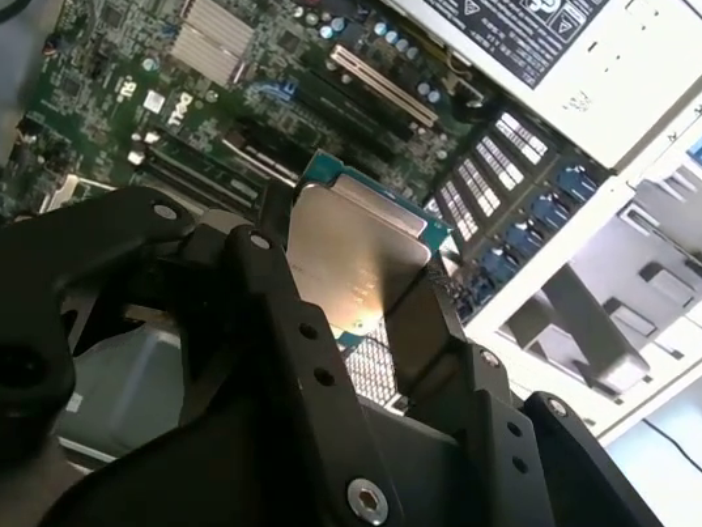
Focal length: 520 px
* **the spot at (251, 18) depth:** 34.4 centimetres
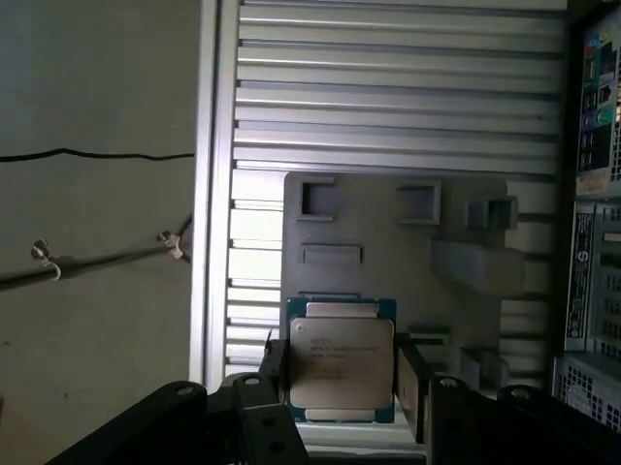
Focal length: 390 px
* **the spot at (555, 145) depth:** 37.2 centimetres
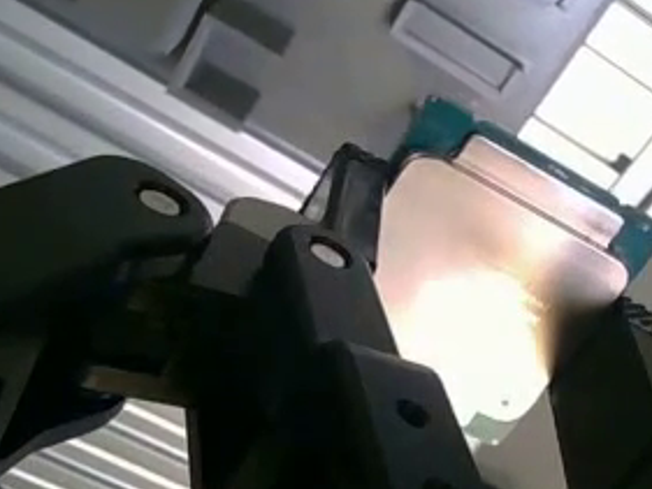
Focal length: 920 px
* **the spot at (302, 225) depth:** 11.3 centimetres
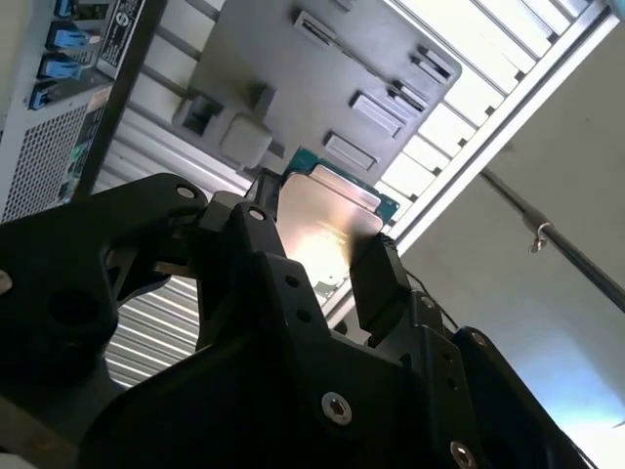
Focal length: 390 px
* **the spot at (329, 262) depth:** 15.3 centimetres
